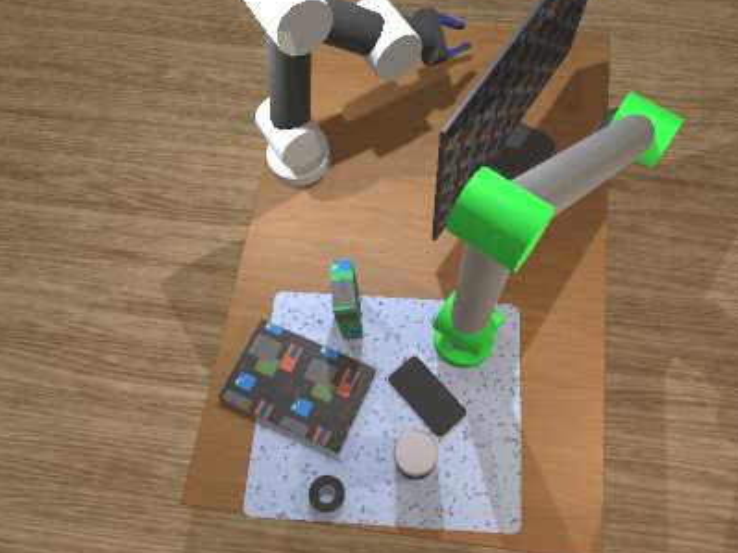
The scene depth at the spot at column 49, row 492 is 1.727 m.
Taking the box at column 346, row 298 as the reference, the spot at column 370, row 228 is farther away by 0.238 m.
The z-distance from the camera to the spot at column 583, row 115 is 1.310 m.
The camera is separated from the book at column 298, row 385 by 1.102 m.
